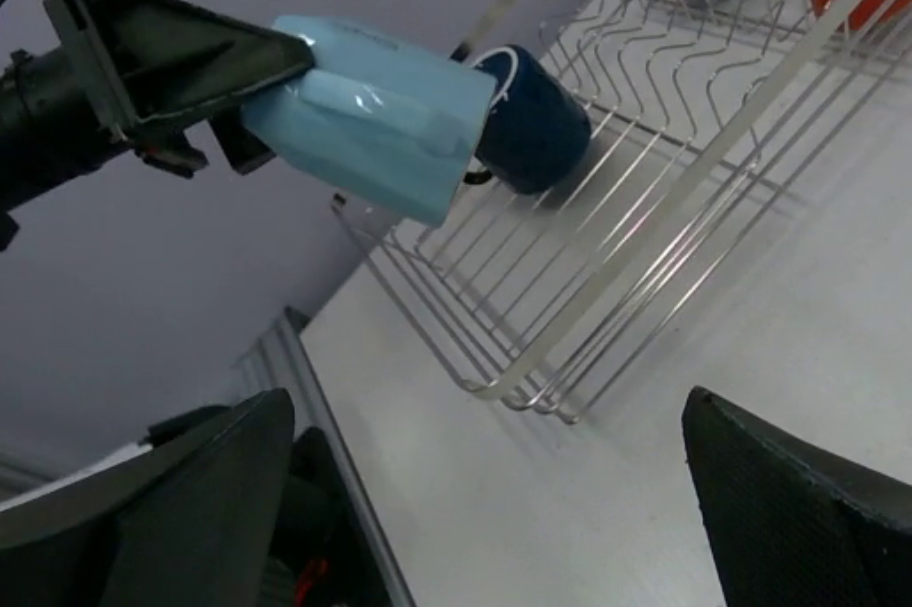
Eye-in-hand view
**to bring the blue cup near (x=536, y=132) to the light blue mug, closer to camera or farther from camera?**
closer

**Which direction, right or left, gets the light blue mug over to the blue cup?**
right

